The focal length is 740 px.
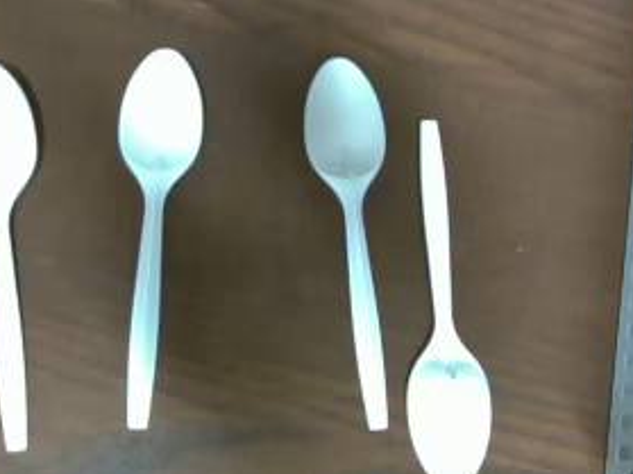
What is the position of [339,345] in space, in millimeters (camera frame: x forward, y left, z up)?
(323, -9, -48)

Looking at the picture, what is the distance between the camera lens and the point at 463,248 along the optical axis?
0.345 meters

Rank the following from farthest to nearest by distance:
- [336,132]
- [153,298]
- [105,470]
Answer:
1. [336,132]
2. [153,298]
3. [105,470]

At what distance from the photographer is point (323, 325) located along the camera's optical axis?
32.4 cm

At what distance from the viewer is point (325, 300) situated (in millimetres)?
328

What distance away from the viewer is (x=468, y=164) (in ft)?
1.172

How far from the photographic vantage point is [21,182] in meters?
0.316

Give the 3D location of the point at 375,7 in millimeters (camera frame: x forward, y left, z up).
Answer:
(374, -29, 114)

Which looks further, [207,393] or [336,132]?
[336,132]

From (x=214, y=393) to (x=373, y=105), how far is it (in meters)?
0.149

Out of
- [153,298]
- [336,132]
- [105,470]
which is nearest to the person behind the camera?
[105,470]

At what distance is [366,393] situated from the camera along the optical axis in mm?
319

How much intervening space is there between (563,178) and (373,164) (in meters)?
0.095

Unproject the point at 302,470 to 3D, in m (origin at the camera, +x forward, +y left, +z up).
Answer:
(0.306, 0.006, -0.098)

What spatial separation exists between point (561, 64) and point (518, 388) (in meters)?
0.166

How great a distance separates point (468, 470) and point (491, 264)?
9.3 cm

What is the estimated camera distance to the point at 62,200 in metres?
0.321

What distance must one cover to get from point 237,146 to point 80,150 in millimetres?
71

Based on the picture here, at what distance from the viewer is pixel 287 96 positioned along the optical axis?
1.156ft

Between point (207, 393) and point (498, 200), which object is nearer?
point (207, 393)

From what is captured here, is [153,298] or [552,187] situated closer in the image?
[153,298]

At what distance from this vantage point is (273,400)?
31.2 centimetres

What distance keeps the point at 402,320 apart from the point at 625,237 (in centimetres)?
11.8
